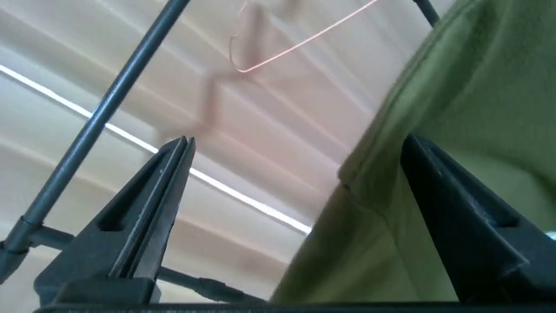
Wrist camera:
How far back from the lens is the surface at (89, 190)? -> 55.0 centimetres
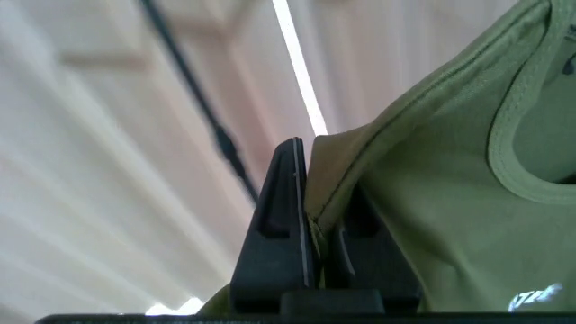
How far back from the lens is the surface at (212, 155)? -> 73.3 centimetres
